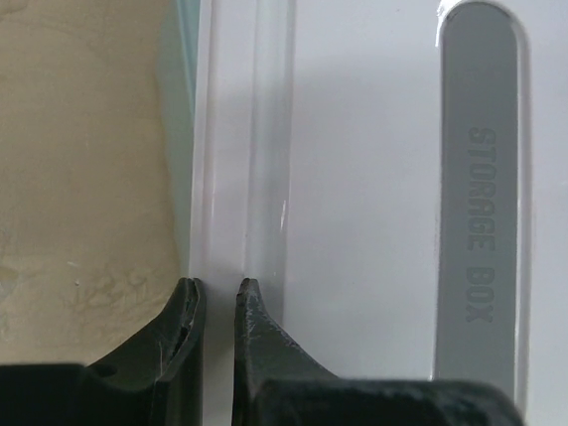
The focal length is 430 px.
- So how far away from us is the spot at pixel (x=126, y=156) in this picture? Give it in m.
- 0.286 meters
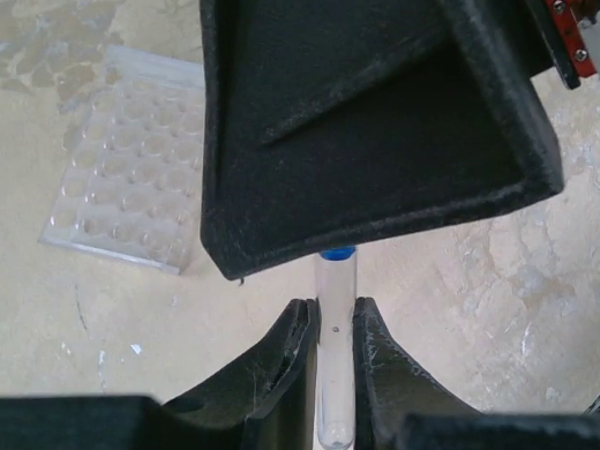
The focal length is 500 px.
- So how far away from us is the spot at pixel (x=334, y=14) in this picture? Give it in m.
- 0.075 meters
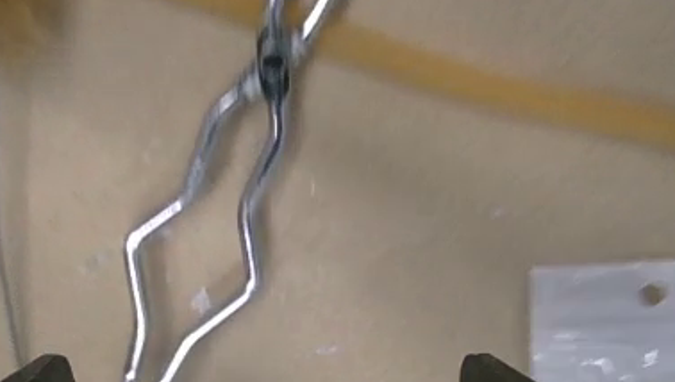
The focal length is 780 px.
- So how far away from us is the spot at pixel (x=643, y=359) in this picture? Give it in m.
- 0.206 meters
